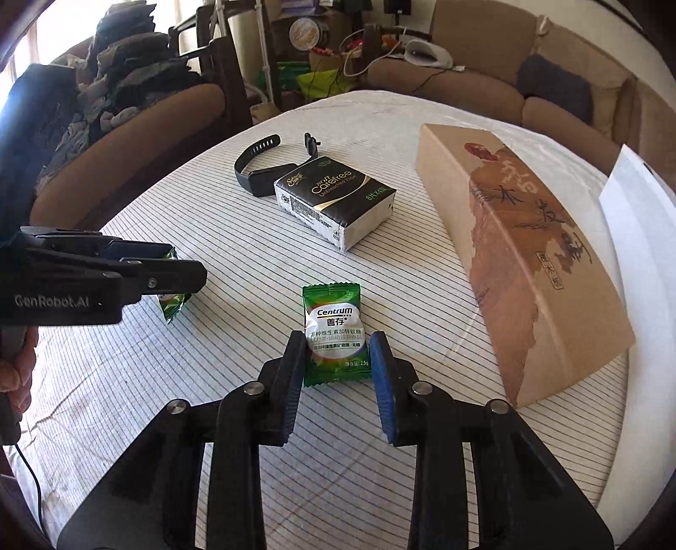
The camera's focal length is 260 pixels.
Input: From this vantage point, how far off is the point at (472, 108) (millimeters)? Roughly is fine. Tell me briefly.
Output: About 662 mm.
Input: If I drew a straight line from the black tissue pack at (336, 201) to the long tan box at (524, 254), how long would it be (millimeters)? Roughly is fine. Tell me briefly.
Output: approx 115 mm
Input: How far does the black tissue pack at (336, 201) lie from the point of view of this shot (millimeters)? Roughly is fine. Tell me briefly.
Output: Looks like 162 mm.
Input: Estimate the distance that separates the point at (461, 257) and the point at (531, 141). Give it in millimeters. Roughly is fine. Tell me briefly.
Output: Roughly 358 mm in a straight line.
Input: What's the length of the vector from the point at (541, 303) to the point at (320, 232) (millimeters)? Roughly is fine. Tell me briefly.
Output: ~140 mm
